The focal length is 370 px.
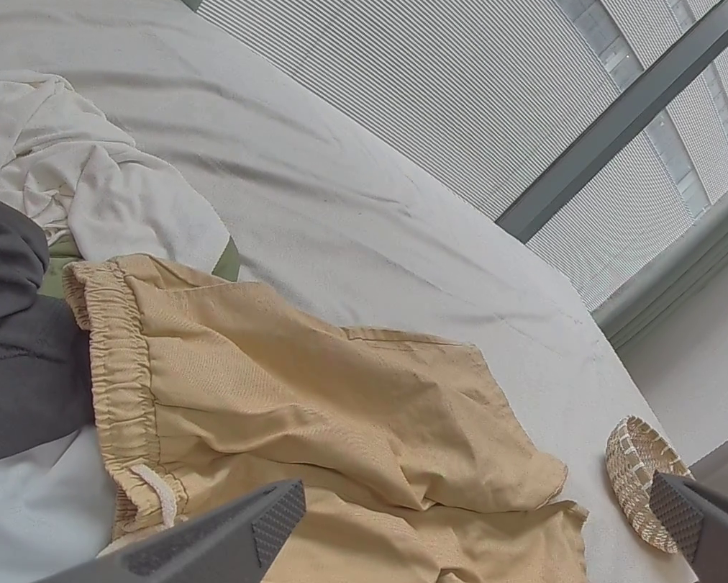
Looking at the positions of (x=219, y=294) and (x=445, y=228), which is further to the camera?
(x=445, y=228)

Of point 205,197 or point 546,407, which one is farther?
point 546,407

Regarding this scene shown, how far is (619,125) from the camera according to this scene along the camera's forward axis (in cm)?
109.8

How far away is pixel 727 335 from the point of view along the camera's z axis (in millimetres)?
1262

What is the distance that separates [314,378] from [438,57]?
3.731ft

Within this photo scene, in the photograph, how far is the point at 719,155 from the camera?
1111mm

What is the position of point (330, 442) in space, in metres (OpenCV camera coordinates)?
(-0.023, 0.091, 0.223)

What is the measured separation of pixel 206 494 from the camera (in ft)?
0.594

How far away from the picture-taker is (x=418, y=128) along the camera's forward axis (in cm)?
119.4

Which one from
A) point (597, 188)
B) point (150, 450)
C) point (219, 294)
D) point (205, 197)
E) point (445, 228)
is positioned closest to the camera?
point (150, 450)

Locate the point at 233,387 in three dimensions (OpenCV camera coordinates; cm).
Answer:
(-7.2, 5.1, 20.2)

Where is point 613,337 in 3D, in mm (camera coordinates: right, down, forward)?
(1280, 242, 1634)

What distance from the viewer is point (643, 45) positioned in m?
0.974

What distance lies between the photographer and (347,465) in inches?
8.95

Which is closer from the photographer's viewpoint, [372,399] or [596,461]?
[372,399]

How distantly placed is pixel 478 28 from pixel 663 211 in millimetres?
1158

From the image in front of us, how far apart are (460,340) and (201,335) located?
0.385 m

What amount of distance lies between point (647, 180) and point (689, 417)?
1.217m

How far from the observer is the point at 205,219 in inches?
13.41

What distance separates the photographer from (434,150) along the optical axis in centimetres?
124.7

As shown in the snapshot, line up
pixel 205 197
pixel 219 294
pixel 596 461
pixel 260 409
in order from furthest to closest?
pixel 596 461, pixel 205 197, pixel 219 294, pixel 260 409

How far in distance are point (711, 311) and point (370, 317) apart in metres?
1.990

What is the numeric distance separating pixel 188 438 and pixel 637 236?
5.980 feet
